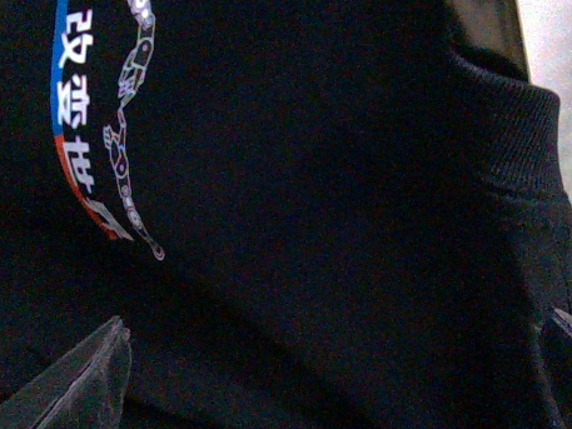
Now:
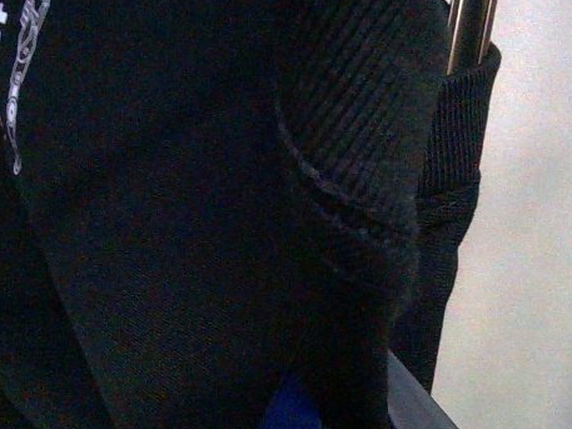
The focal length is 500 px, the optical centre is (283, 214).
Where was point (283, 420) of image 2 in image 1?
on the gripper
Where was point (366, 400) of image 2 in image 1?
on the gripper
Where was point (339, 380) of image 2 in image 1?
on the gripper
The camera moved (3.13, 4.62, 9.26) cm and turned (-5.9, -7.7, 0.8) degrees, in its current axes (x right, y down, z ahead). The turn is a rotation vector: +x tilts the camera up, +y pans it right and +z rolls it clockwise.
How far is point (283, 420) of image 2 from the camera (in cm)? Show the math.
Same point in image 1: it moves with the camera, so can't triangulate
Depth by eye ≈ 6.8 cm
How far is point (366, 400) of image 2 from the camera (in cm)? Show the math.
Same point in image 1: it moves with the camera, so can't triangulate
Depth by eye ≈ 7.0 cm
